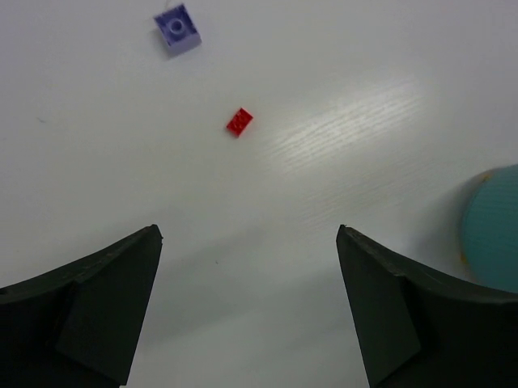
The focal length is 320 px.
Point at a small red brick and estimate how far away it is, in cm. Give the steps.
Position in the image: (239, 121)
Opposite edges: (231, 132), (247, 112)
Size in pixels = √((247 - 231)² + (132 - 112)²) = 26 px
Actual size ≈ 2.5 cm
Distance = focal length · actual size / size in pixels = 320 · 2.5 / 26 = 30.8 cm
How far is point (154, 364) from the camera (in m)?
0.320
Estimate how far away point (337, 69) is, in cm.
31.8
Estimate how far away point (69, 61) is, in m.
0.304
